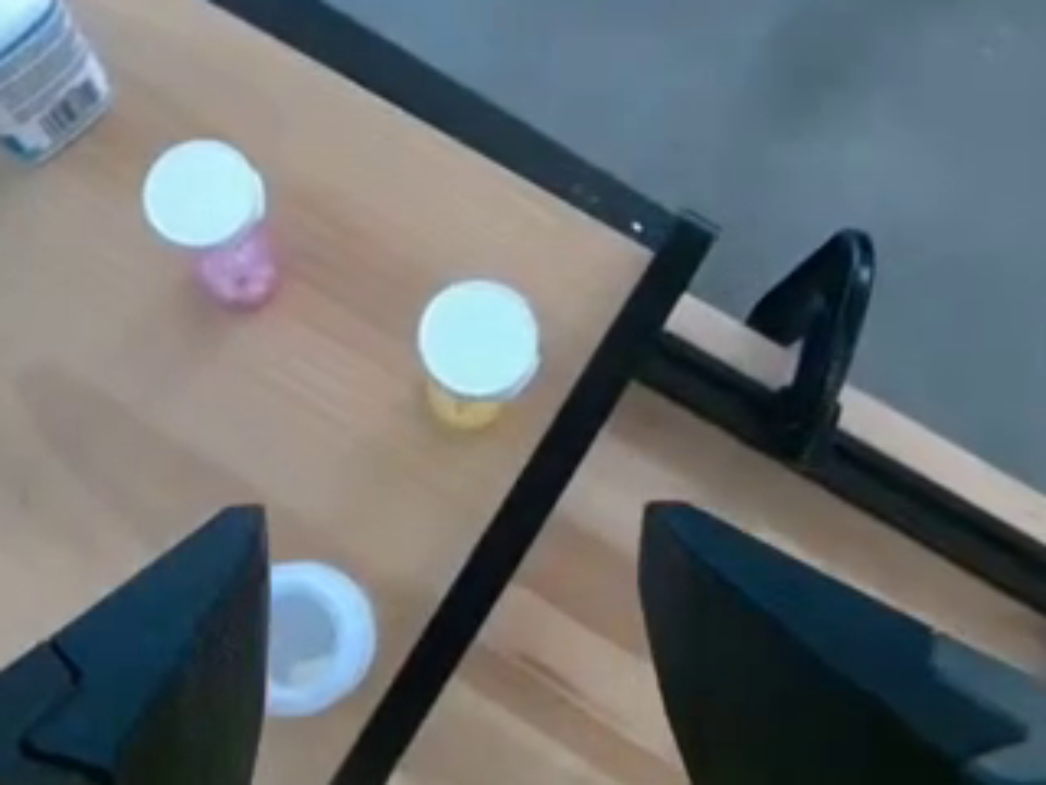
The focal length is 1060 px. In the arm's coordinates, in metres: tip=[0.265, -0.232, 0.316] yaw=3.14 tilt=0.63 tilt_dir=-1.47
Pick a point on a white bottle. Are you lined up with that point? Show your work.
White bottle: at (315, 626)
Going straight down, the gripper lands at: (465, 609)
Gap right in the picture ~ -0.032 m
Gap up in the picture ~ -0.005 m
Picture right, in the arm's axes = (cos(yaw), sin(yaw)) = (cos(3.14), sin(3.14)) = (-1.000, 0.002)
Picture up, in the arm's axes = (-sin(yaw), cos(yaw)) = (-0.002, -1.000)
Move = gap right * picture right + gap up * picture up = -0.032 * (-1.000, 0.002) + (-0.005) * (-0.002, -1.000) = (0.032, 0.005) m
Goal = tip + move = (0.265, -0.232) + (0.032, 0.005) = (0.297, -0.227) m
Distance to move = sqrt(0.032**2 + 0.005**2) = 0.032 m
Lined up (within 0.02 m)? 0.032 >= 0.02, so no
